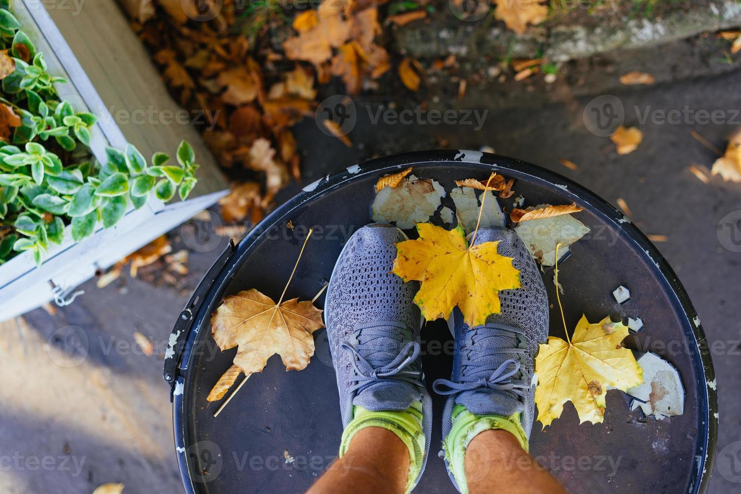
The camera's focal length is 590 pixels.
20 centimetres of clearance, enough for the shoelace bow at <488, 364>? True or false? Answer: true
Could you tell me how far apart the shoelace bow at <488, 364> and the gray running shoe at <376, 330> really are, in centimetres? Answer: 11.6
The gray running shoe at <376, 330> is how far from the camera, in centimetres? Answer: 59.2
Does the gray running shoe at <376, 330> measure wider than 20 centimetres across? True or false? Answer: false
